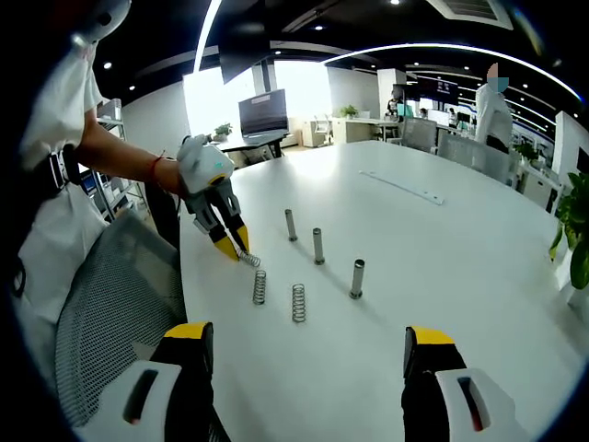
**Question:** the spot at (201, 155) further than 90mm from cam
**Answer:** Yes

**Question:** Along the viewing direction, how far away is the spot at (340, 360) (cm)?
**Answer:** 17.0cm

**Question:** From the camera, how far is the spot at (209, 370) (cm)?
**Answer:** 8.7cm

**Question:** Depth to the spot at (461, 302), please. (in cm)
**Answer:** 19.0cm

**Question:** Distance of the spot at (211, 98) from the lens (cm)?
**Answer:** 293.9cm

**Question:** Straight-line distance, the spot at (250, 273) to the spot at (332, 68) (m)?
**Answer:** 5.663m

